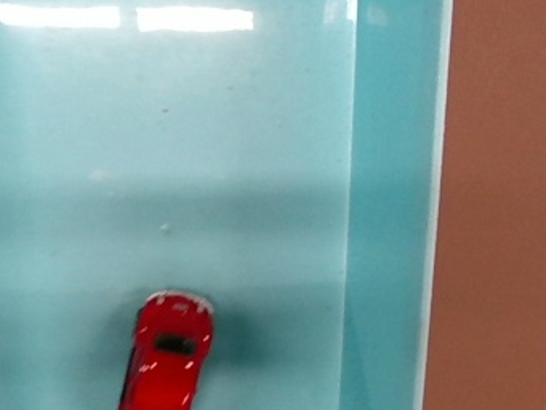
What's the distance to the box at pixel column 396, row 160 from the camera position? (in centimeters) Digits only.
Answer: 32.6
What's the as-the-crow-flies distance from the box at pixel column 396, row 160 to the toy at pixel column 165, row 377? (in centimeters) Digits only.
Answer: 16.8
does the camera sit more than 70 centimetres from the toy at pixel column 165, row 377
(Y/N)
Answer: N
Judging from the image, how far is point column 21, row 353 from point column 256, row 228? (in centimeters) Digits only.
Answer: 16.7
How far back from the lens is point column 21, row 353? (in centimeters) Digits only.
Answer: 36.9
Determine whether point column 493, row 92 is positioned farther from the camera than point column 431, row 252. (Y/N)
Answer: Y
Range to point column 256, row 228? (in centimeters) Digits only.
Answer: 38.3
